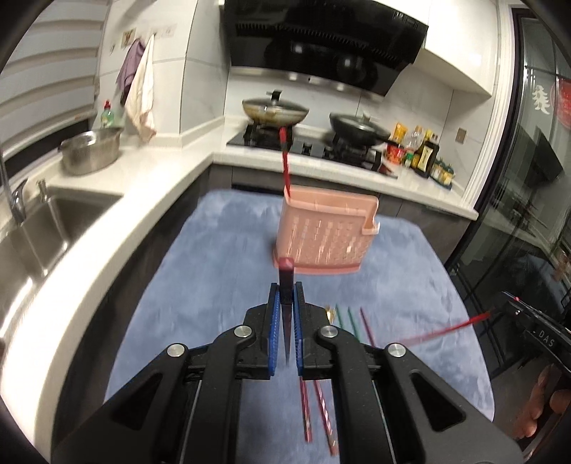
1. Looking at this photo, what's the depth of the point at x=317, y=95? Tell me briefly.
Maybe 110.1 centimeters.
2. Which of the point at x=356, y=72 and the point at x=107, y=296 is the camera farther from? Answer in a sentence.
The more distant is the point at x=356, y=72.
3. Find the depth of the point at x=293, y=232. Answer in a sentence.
The point at x=293, y=232 sits about 37.1 centimeters away.
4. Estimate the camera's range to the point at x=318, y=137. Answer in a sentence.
That's 122.7 centimeters.
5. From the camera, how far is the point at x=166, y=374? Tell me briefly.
5.0 centimeters.
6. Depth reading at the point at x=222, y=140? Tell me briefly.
Approximately 87.8 centimeters.
